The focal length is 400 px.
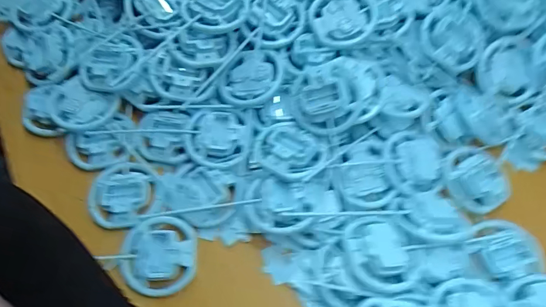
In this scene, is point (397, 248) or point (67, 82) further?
point (67, 82)

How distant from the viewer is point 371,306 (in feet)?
1.578

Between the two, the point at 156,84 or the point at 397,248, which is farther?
the point at 156,84

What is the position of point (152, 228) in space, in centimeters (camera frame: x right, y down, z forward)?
(-16.8, 10.5, 55.8)

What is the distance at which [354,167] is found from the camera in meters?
0.572

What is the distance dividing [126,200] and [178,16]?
0.304 m

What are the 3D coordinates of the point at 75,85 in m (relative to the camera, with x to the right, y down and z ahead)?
(-0.323, -0.111, 0.655)

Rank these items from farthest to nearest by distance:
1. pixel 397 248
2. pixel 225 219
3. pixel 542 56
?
pixel 542 56 > pixel 225 219 > pixel 397 248

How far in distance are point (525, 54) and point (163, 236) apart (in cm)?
62.9

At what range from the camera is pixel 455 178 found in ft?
1.893

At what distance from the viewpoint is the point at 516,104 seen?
0.643m

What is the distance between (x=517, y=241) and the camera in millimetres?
542

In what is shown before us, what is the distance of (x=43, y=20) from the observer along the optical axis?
2.348 feet

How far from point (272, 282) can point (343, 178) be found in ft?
0.569

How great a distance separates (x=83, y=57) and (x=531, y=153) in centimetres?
72.3

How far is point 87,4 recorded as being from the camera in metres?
0.756

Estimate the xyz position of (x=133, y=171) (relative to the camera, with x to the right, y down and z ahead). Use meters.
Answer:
(-0.212, 0.027, 0.607)

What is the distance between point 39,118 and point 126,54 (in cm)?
18.3

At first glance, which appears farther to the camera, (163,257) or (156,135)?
(156,135)

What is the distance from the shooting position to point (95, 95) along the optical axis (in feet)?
2.076

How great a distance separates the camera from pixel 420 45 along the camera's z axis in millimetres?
605

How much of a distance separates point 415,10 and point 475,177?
0.906 ft

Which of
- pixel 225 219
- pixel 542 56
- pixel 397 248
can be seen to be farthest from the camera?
pixel 542 56
